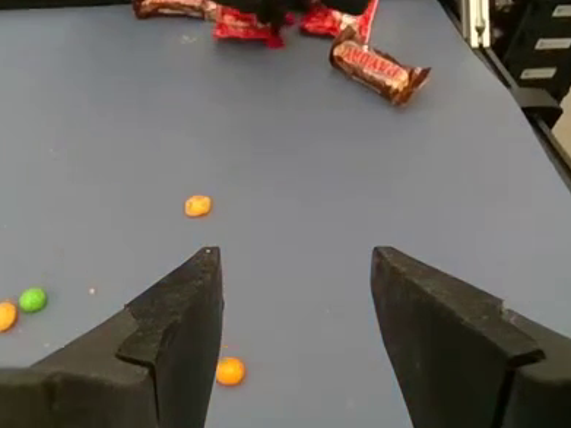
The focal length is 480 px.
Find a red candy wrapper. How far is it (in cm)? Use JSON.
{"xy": [324, 22], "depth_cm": 46.9}
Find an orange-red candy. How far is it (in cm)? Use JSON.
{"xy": [230, 370], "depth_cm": 24.9}
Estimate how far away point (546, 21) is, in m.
0.561
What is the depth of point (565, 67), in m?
0.612
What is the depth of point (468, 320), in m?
0.069
